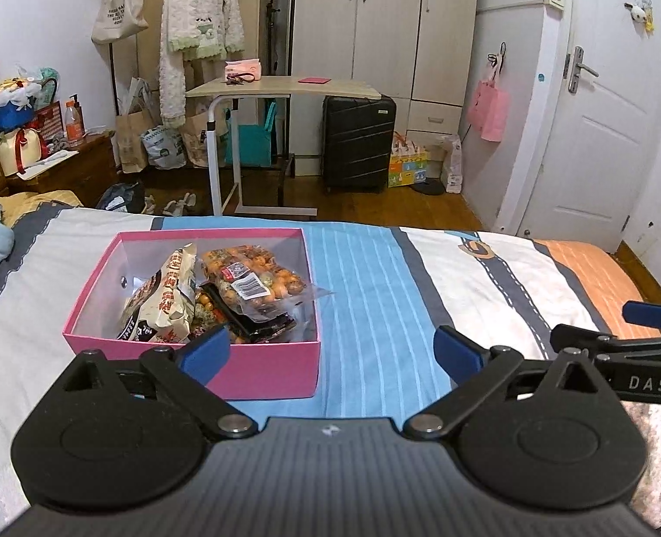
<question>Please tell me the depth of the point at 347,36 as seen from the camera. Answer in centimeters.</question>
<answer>The point at 347,36 sits about 138.7 cm away.</answer>
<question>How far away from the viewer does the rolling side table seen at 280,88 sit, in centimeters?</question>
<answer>Around 86.8 cm.</answer>
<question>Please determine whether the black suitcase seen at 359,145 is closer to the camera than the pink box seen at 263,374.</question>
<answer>no</answer>
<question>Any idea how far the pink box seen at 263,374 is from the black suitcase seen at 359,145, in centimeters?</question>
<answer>147.3 cm or so.</answer>
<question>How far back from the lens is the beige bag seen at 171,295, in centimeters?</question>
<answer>About 32.6 cm from the camera.</answer>
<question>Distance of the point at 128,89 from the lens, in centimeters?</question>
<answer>Around 138.9 cm.</answer>
